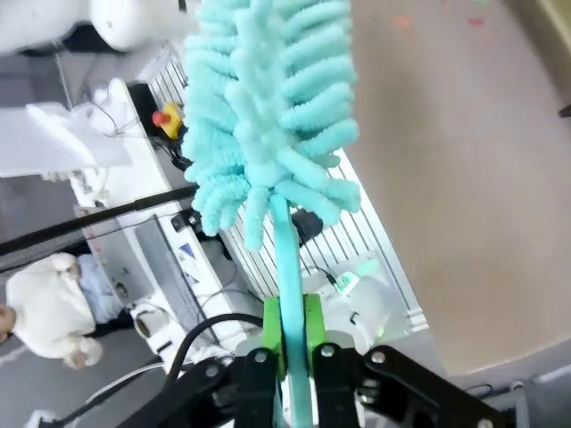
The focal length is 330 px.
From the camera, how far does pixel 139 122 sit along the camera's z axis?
2.787ft

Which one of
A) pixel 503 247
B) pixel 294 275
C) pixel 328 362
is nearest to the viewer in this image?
pixel 328 362

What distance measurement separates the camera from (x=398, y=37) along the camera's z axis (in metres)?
0.45

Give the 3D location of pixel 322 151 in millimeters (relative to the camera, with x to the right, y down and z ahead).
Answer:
(16, -25, 110)

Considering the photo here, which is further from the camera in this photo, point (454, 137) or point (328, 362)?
point (454, 137)

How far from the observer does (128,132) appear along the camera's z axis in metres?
0.88

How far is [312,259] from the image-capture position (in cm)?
80.6

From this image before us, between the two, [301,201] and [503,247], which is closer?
[301,201]

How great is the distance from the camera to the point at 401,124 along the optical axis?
48.7 cm

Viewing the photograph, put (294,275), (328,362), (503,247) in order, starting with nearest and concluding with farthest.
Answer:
(328,362), (294,275), (503,247)

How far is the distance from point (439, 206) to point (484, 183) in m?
0.09

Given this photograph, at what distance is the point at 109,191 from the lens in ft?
3.21

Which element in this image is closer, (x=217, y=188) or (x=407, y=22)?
(x=217, y=188)

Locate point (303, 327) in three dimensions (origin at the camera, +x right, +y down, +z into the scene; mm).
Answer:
(10, 39, 116)

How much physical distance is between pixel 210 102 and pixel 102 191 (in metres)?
1.05

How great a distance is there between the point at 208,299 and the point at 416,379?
0.84 meters

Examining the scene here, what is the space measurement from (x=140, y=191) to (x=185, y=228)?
0.19 metres

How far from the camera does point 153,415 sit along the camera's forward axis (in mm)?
74

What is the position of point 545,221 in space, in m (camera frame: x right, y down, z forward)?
(0.396, -0.003, 0.362)

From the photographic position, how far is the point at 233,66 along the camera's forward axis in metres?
0.10

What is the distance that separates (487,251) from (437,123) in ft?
0.70

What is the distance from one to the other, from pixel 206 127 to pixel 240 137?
20 millimetres

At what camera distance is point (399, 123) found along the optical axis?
1.612 ft
